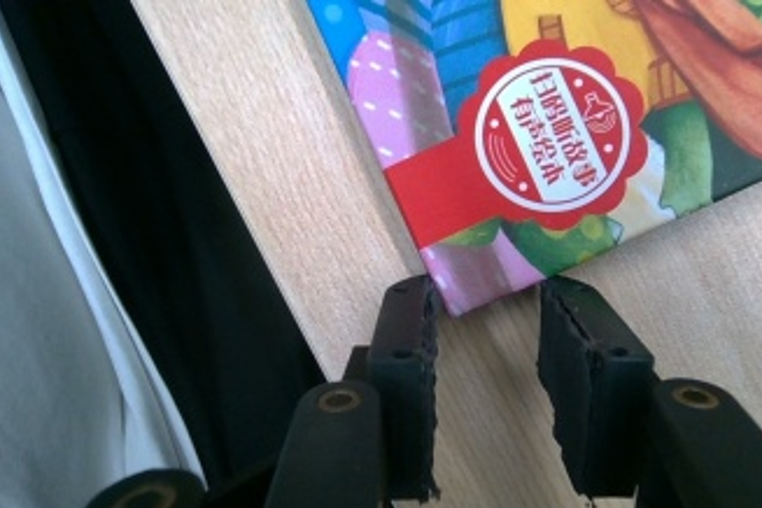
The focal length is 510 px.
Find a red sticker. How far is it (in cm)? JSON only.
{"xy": [544, 152], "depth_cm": 11.2}
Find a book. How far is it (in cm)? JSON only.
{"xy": [569, 120], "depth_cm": 11.1}
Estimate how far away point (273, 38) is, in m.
0.124
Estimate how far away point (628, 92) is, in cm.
11.1
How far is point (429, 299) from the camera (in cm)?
11.2
